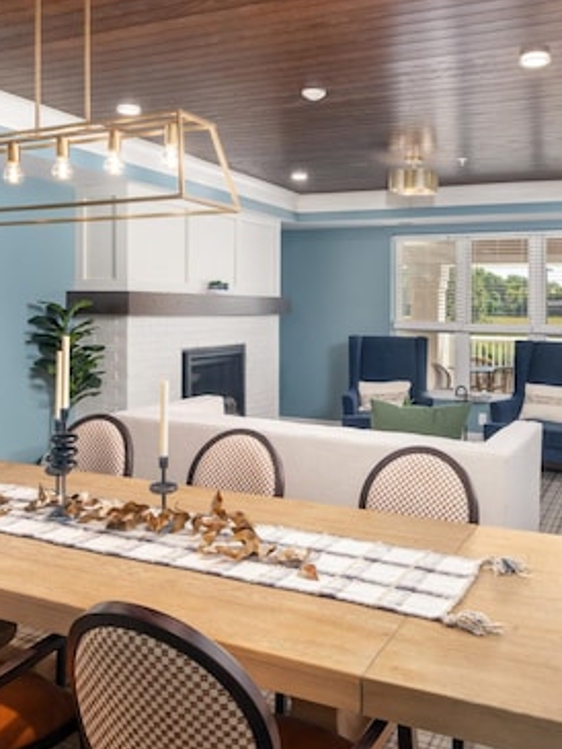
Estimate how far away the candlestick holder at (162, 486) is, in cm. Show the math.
Edges: (161, 454), (162, 510)
True span ≈ 14.1 cm
Span in pixels = √((162 - 161)² + (510 - 454)²) = 56 px
Focal length ≈ 770 px
Distance = focal length · true span / span in pixels = 770 · 14.1 / 56 = 193.9 cm
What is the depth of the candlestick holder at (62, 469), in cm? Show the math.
Edges: (64, 410), (57, 517)
True span ≈ 29.3 cm
Span in pixels = √((64 - 57)² + (517 - 410)²) = 107 px
Distance = focal length · true span / span in pixels = 770 · 29.3 / 107 = 210.9 cm
